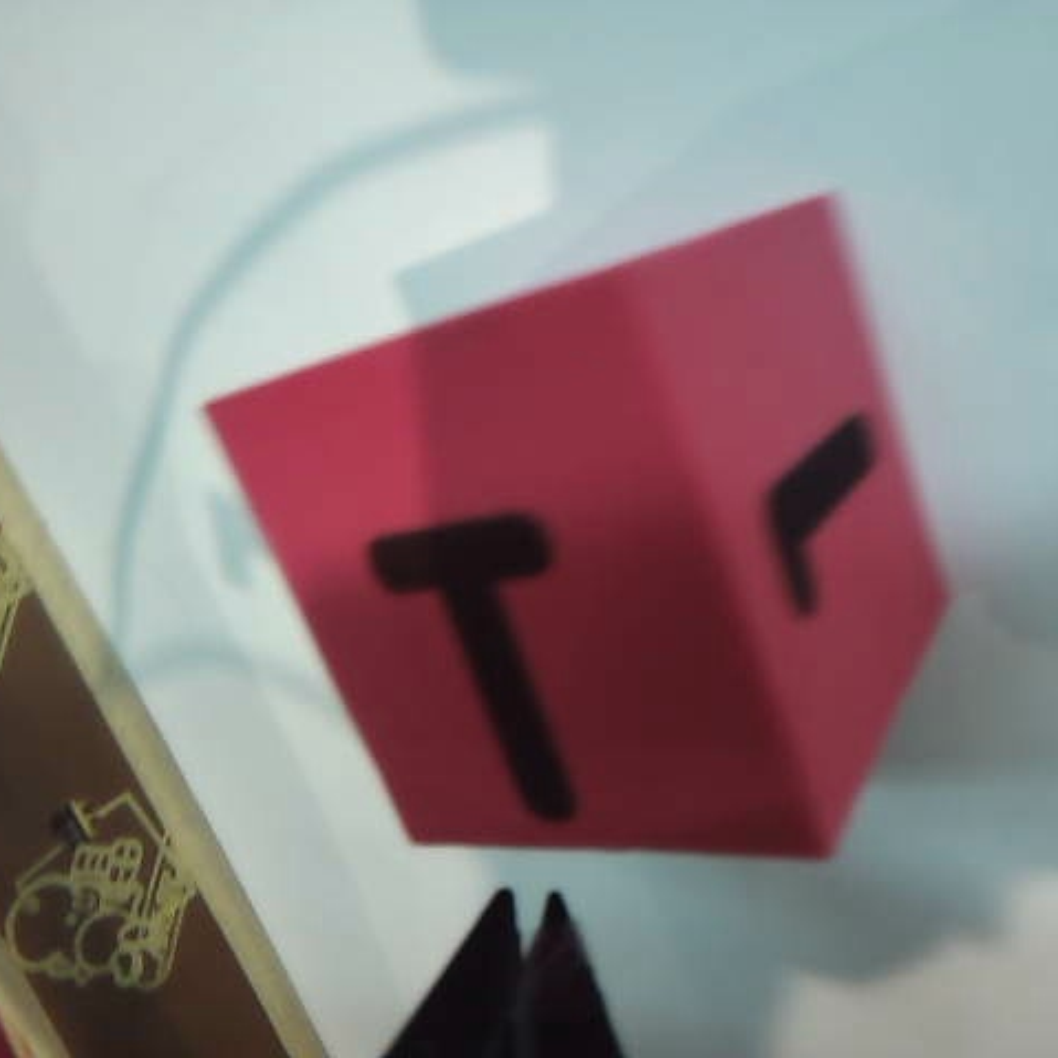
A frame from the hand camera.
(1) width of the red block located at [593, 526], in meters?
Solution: 0.066 m
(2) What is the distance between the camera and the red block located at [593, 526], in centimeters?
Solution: 7.9 cm
